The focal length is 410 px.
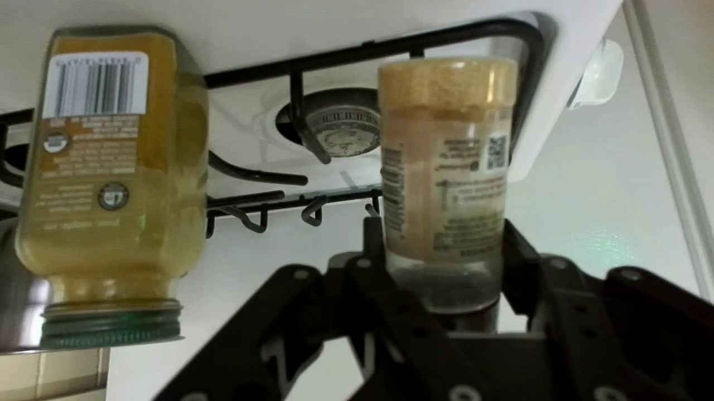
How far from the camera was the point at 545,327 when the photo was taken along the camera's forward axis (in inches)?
4.08

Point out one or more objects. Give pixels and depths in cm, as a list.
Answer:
- spice bottle (446, 184): 12.2 cm
- black grate (357, 53): 17.8 cm
- burner (346, 131): 28.0 cm

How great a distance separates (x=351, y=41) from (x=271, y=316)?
0.12 metres

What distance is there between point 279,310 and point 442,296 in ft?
0.18

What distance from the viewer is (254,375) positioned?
84mm

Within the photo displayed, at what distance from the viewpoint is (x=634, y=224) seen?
0.38 meters

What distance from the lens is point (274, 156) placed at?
0.33m

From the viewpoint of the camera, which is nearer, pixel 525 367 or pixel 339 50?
pixel 525 367

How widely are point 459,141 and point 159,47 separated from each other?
113 millimetres

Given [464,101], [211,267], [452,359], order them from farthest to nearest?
[211,267] > [464,101] > [452,359]

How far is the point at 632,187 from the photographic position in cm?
38.7

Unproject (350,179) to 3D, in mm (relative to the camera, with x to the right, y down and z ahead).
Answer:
(-9, -22, 383)

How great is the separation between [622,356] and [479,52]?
0.15 metres

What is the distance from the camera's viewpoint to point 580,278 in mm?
118

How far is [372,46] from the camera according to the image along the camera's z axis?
176 millimetres

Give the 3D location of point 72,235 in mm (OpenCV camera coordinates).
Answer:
(-90, 10, 128)

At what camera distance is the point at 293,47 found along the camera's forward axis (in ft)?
0.57

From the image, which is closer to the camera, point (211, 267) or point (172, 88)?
point (172, 88)
